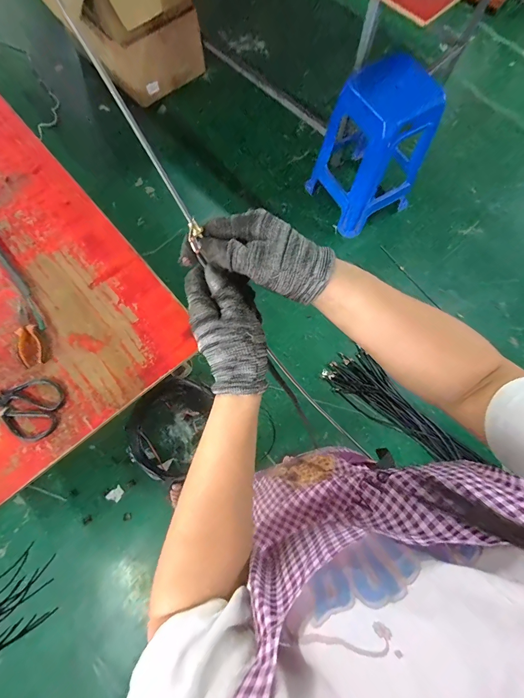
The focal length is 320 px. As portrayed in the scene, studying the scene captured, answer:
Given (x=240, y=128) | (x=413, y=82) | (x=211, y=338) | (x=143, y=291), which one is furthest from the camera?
(x=240, y=128)

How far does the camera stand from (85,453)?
125.7cm

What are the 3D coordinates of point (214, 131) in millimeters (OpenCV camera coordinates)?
(-253, -1174, 1743)

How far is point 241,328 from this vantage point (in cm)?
26.3

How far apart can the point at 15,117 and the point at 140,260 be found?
59.8cm

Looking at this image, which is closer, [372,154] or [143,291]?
[143,291]

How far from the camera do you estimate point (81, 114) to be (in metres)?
1.881

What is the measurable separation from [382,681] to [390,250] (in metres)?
1.609

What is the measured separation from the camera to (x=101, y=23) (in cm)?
156.2

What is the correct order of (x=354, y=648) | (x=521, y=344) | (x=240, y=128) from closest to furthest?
1. (x=354, y=648)
2. (x=521, y=344)
3. (x=240, y=128)

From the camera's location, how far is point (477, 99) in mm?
1739

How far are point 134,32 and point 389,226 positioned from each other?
5.162ft

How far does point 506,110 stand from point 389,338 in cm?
222.5

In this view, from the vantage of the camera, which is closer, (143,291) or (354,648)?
(354,648)

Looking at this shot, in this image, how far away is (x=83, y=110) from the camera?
1.865 metres

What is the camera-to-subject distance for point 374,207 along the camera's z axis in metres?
1.518

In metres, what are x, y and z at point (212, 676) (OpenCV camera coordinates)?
(-0.030, 0.203, 0.200)

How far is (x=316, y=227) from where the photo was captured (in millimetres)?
1674

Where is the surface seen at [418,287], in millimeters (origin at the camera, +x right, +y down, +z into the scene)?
(751, -296, 1553)

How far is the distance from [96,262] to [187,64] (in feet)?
5.854

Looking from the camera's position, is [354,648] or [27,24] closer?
[354,648]

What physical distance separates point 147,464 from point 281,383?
62.3cm

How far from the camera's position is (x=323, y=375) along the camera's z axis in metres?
1.411
